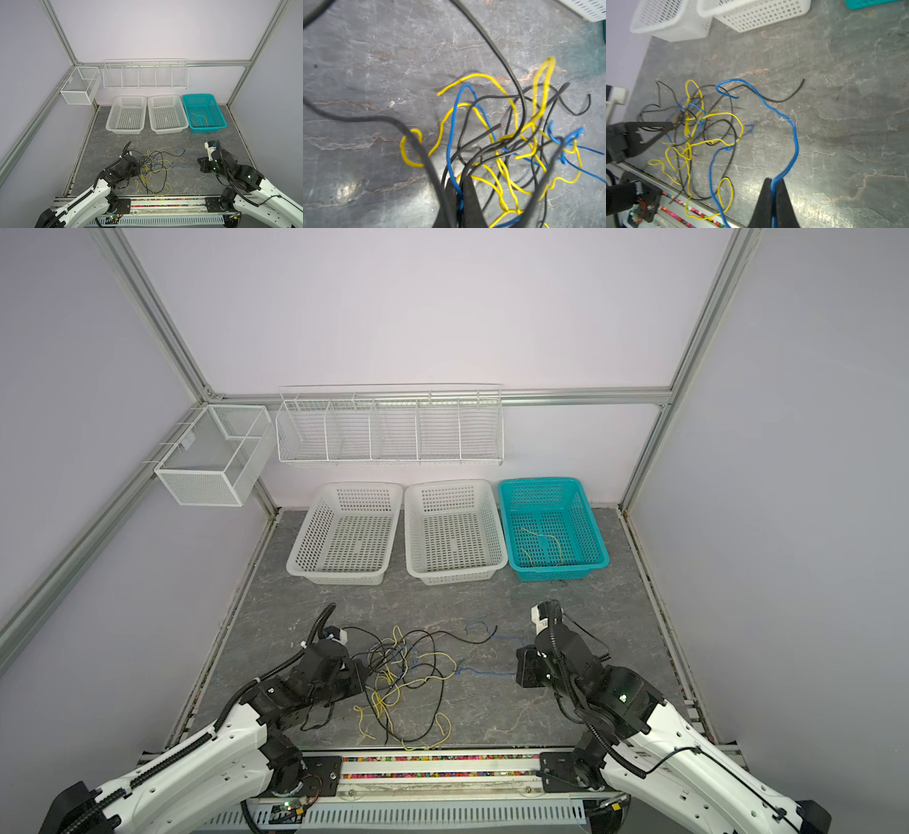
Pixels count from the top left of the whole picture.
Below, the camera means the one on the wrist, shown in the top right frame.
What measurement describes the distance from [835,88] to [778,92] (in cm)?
11.0

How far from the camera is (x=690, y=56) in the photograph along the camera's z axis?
47.0 cm

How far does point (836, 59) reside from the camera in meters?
0.244

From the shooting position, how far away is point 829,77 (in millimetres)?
245

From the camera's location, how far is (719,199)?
31.2cm

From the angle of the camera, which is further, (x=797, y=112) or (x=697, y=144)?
(x=697, y=144)

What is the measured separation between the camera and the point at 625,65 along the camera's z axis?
2.085 ft

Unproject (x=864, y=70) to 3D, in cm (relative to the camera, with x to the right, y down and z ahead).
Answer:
(18.6, -7.1, 21.8)

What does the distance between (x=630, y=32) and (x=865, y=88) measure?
0.878 m

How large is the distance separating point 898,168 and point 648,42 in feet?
2.886

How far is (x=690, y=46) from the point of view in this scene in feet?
1.578

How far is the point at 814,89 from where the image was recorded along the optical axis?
0.834 feet

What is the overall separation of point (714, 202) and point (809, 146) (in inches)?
9.10

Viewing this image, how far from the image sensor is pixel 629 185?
1.361 feet

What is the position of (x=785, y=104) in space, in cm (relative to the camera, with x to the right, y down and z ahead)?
(5.9, -1.8, 27.8)

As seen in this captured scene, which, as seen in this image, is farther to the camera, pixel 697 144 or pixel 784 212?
pixel 697 144

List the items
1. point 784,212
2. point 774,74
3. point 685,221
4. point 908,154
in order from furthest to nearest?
point 685,221
point 774,74
point 908,154
point 784,212
